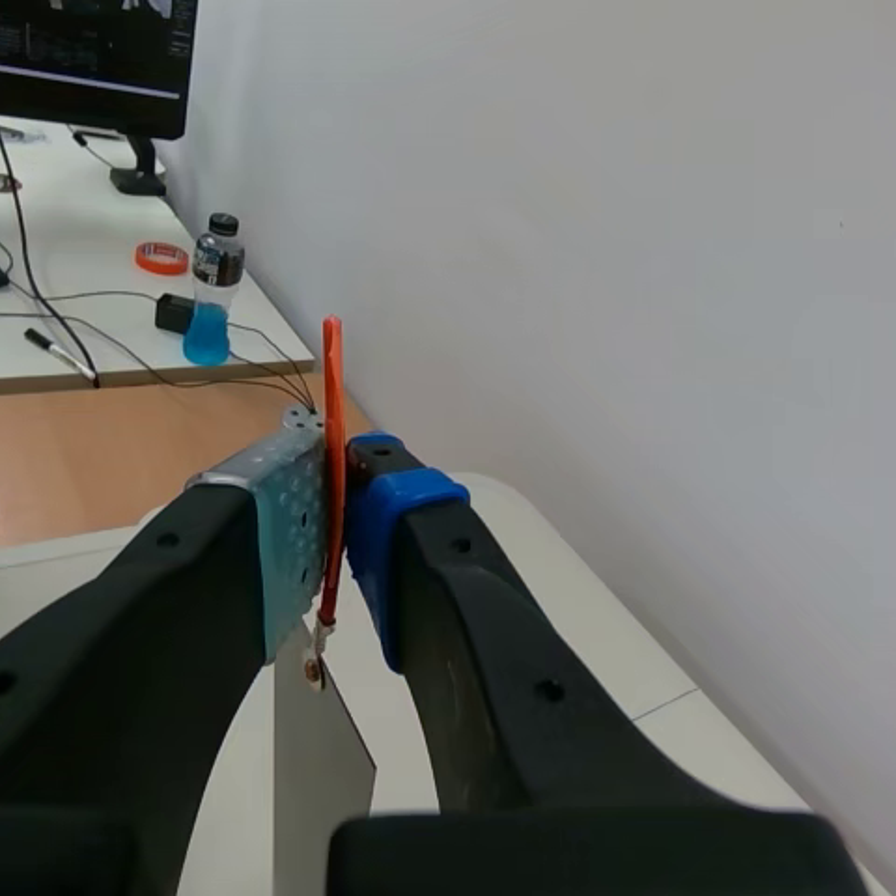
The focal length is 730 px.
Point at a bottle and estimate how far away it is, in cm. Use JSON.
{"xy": [219, 260], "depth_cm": 98.4}
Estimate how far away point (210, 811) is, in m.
0.391
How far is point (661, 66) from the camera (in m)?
0.655
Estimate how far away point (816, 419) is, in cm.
58.9
